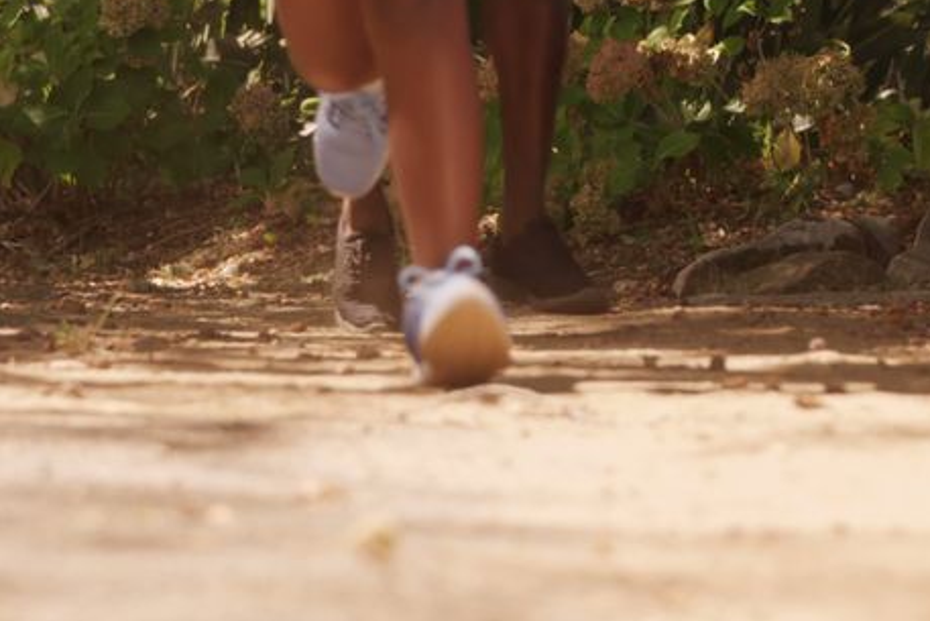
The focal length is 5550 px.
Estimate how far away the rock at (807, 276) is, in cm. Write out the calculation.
Edges: (734, 278), (881, 267)
Real size ≈ 33.3 cm
Size in pixels = √((881 - 734)² + (278 - 267)²) = 147 px
Depth = focal length × real size / size in pixels = 5550 × 33.3 / 147 = 1257.2 cm
